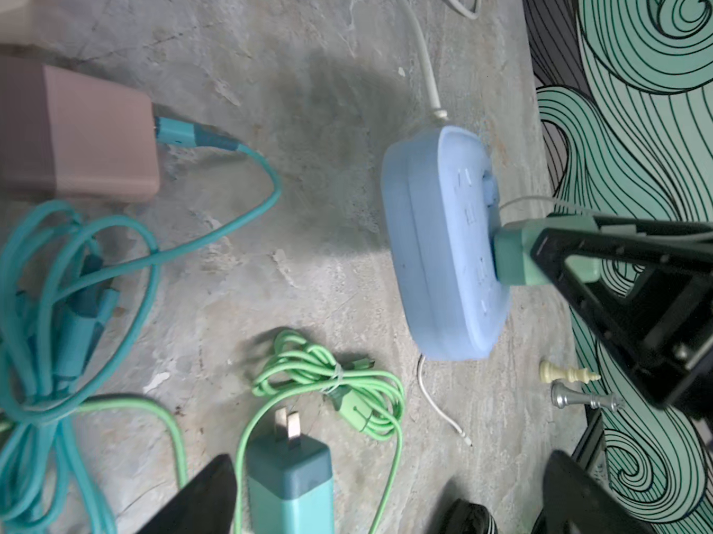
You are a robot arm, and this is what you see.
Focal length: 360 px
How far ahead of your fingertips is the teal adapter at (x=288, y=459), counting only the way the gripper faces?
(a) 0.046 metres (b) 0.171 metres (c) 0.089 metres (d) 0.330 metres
(a) 0.046 metres

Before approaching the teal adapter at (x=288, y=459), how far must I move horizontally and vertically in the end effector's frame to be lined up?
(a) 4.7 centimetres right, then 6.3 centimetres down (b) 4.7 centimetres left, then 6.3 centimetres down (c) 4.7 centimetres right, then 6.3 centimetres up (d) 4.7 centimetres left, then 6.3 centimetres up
(b) 4.7 centimetres left, then 6.3 centimetres down

